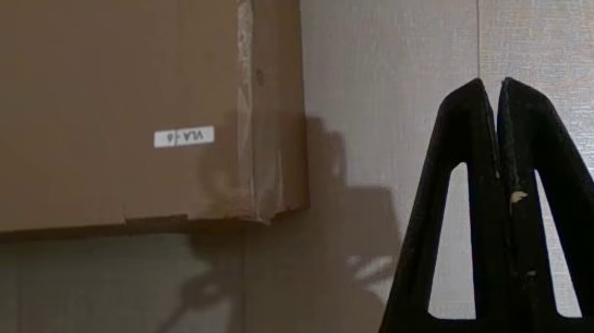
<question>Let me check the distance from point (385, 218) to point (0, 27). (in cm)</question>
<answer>Around 29.5 cm.</answer>
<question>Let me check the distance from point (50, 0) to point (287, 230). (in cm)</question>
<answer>Around 23.5 cm.</answer>
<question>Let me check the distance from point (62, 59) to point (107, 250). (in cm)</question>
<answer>Around 18.2 cm.</answer>
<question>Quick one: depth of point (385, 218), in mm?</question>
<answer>Around 551 mm.</answer>
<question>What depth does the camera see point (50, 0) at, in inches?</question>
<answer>That's 19.4 in.</answer>
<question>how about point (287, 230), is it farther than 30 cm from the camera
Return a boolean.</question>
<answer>true</answer>
